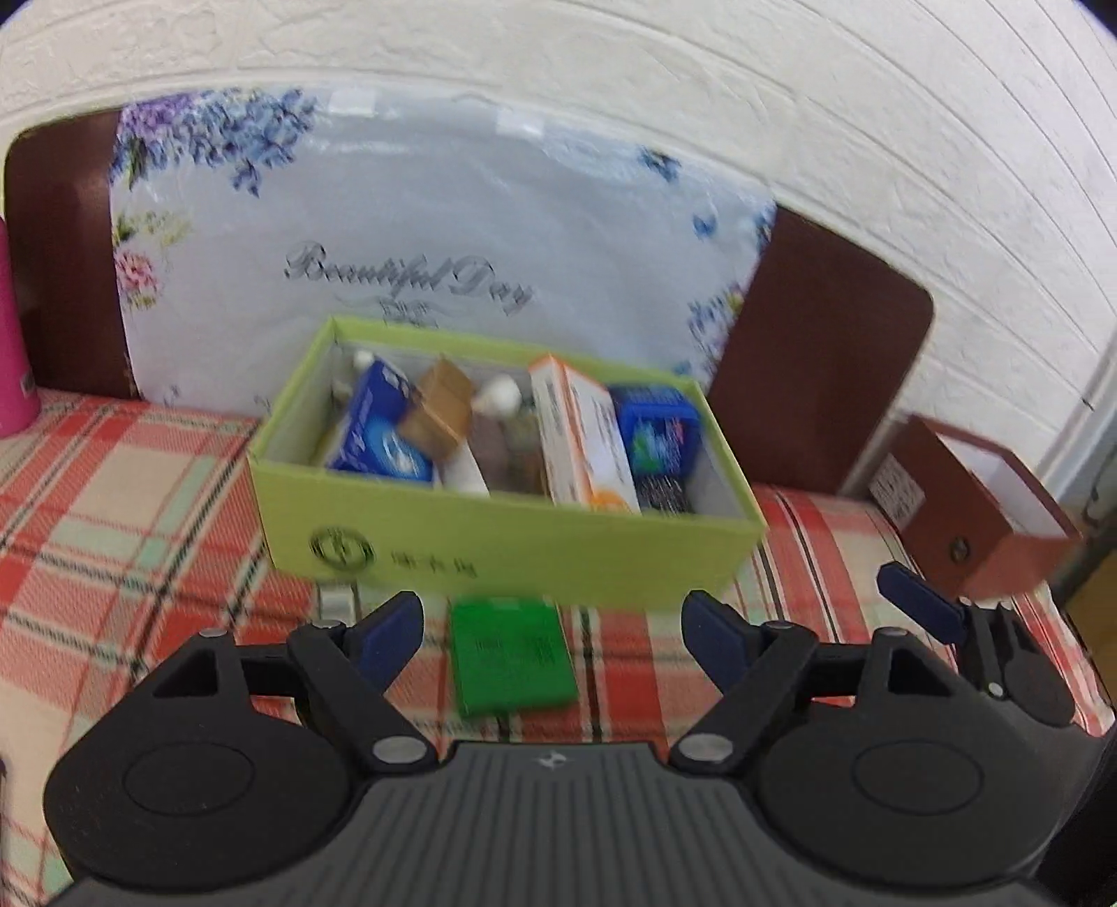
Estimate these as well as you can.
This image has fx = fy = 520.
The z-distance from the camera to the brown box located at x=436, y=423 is 27.0 centimeters.
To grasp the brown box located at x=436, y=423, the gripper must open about 3.6 centimeters.
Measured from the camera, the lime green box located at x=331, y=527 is 24.6 centimeters away.
